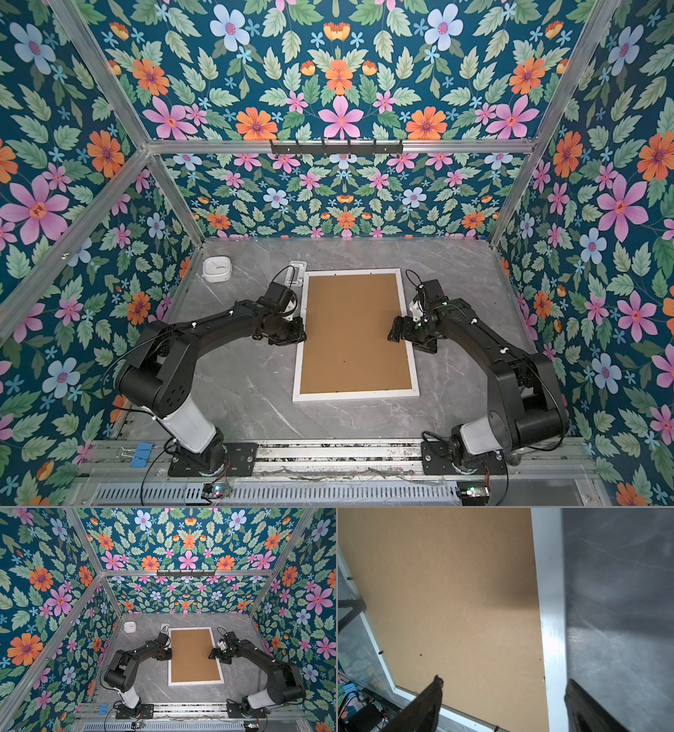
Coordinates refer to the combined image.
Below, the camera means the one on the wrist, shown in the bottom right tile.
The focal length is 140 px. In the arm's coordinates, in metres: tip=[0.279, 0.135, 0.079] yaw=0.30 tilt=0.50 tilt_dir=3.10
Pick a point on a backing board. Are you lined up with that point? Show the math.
Backing board: at (444, 571)
Going straight down, the gripper lands at: (525, 644)
Offset right in the image ≈ -0.090 m
Offset up in the image ≈ 0.064 m
Image right, in the arm's axes = (cos(yaw), sin(yaw)) = (cos(0.30), sin(0.30)) = (0.955, 0.296)
Image up, in the arm's axes = (-sin(yaw), cos(yaw)) = (-0.296, 0.955)
Move = offset right · image right + offset up · image up = -0.090 · (0.955, 0.296) + 0.064 · (-0.296, 0.955) = (-0.105, 0.034) m
Target = tip + move = (0.279, 0.135) + (-0.105, 0.034) = (0.174, 0.169) m
Length of the move = √((-0.105)² + 0.034²) = 0.110 m
Lined up (within 0.02 m)? 0.110 ≥ 0.02, so no
